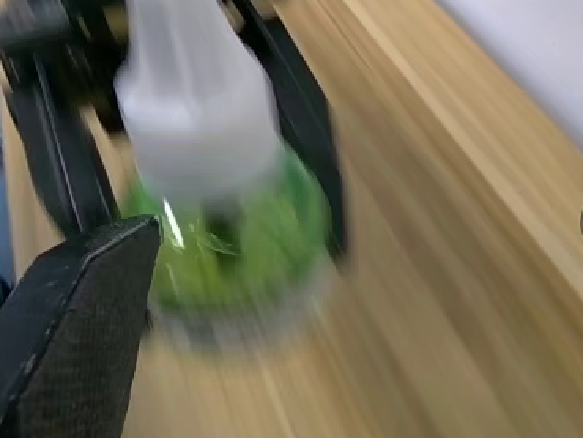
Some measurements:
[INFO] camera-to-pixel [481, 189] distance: 315 millimetres
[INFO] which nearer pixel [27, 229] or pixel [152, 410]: pixel [152, 410]
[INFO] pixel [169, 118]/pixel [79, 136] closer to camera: pixel [169, 118]
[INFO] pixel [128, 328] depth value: 92 millimetres
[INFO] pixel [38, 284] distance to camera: 77 millimetres
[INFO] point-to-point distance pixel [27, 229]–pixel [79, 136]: 188 millimetres
